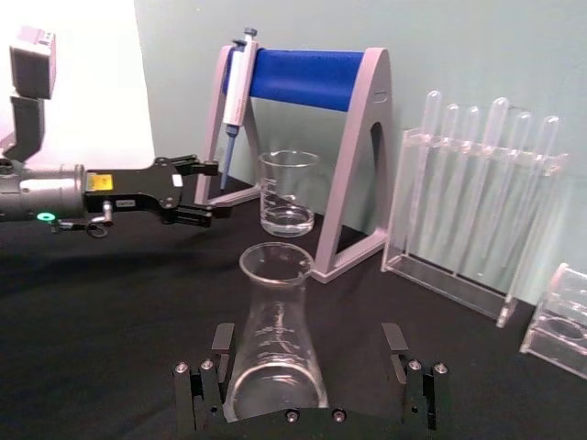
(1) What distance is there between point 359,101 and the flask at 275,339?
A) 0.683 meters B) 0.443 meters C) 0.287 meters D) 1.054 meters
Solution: C)
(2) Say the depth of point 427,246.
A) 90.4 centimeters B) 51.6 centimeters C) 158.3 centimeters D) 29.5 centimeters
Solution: B)
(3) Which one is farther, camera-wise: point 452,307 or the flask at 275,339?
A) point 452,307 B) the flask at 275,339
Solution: A)
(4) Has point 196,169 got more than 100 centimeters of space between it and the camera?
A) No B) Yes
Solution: A)
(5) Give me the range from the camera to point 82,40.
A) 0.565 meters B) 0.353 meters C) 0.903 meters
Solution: C)
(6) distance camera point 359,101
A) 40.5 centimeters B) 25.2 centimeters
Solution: A)
